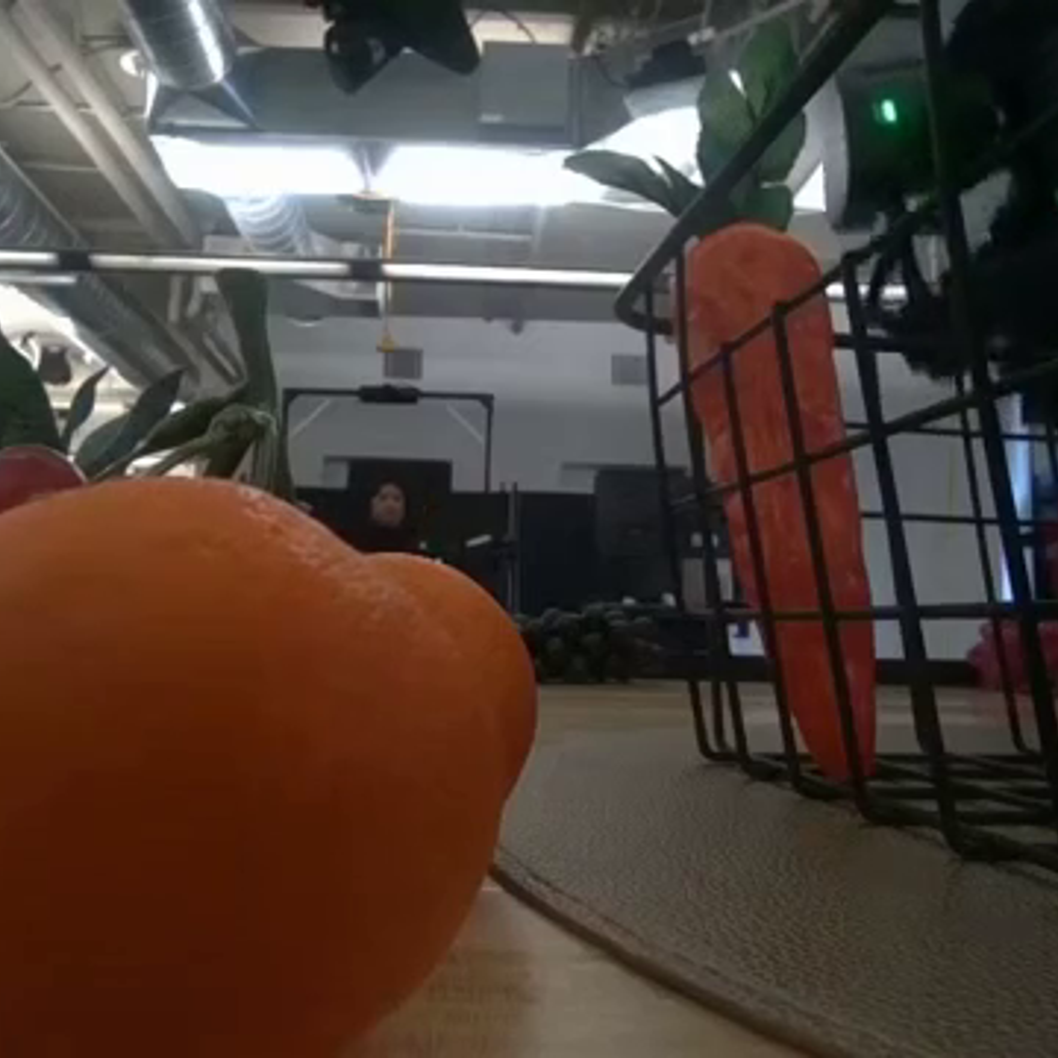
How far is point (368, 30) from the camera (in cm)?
47.7
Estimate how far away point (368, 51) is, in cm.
55.4
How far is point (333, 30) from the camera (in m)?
0.525
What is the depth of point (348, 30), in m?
0.485
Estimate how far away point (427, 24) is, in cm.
45.4
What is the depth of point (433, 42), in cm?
46.2
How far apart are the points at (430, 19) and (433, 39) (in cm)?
0.9
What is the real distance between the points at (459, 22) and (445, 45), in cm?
1.2
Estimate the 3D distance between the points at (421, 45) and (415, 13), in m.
0.018
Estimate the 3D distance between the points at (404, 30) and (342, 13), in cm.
3.4
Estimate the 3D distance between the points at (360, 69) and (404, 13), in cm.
11.1
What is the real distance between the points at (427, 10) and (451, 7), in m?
0.011
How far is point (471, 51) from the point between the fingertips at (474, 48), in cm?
0.5
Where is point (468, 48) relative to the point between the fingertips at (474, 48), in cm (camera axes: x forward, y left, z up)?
-0.4, 0.3, -0.2
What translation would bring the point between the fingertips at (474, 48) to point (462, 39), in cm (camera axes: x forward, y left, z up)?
-0.5, 0.6, 0.2
